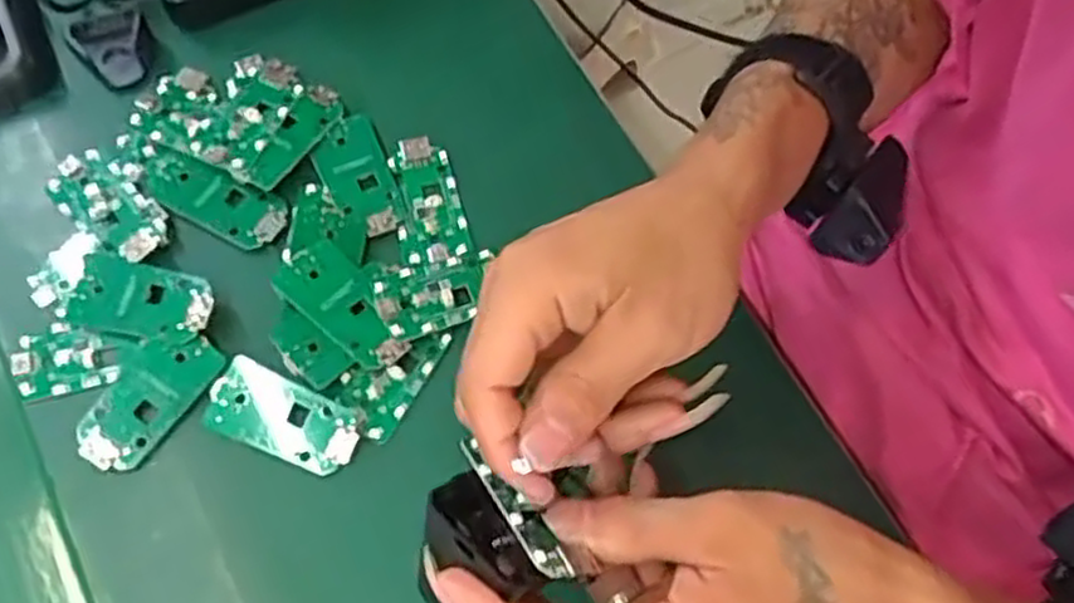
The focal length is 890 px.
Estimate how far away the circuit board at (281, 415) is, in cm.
36.8
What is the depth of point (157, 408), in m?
0.367
